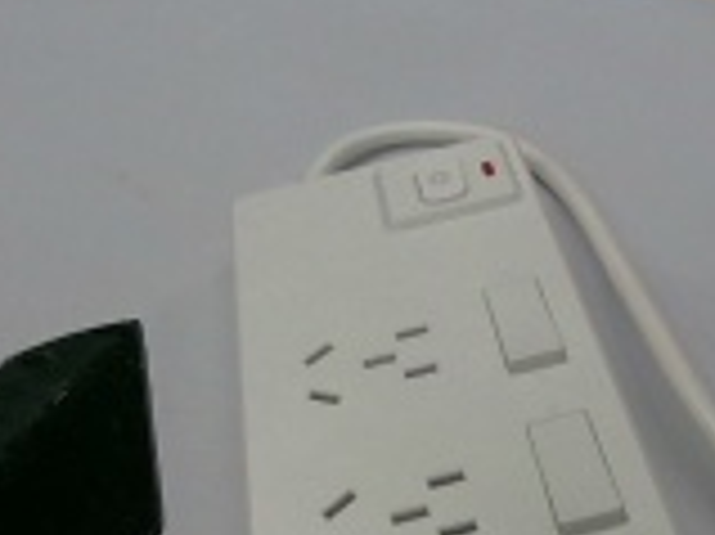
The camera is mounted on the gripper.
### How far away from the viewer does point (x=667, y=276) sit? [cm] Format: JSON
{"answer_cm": 26.6}

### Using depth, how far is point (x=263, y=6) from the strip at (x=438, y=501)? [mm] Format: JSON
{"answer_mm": 278}

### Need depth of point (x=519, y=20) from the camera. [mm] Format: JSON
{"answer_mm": 378}

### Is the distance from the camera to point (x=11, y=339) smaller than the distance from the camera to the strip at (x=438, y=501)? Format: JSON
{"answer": false}

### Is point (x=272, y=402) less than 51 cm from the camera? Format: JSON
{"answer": true}

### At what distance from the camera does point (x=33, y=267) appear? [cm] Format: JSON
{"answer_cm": 33.0}

